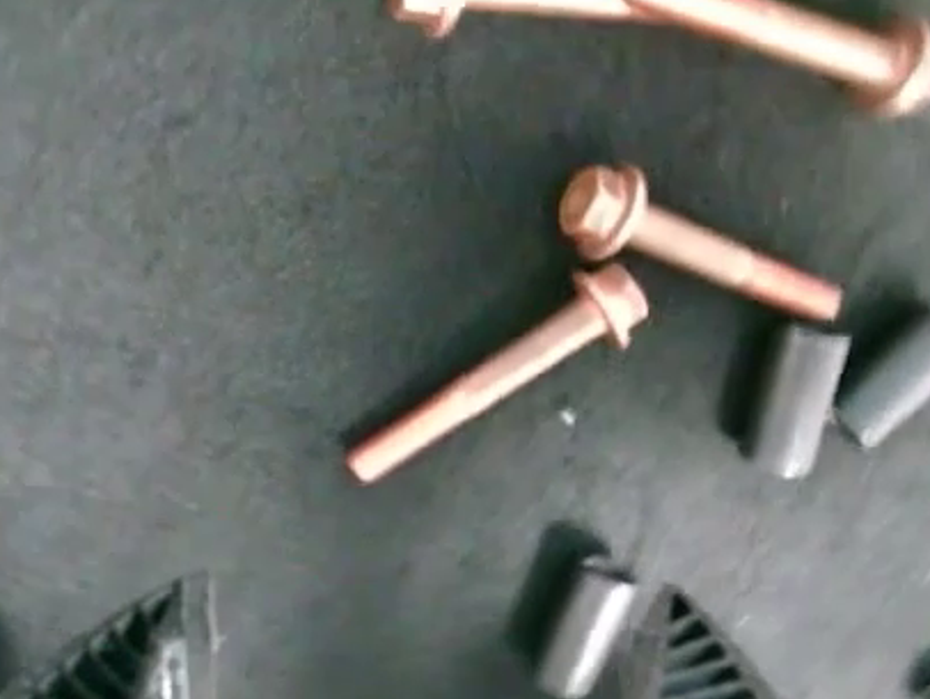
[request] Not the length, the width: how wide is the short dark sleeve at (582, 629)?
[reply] 0.7 inches
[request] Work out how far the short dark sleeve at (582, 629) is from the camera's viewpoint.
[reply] 9.9 inches
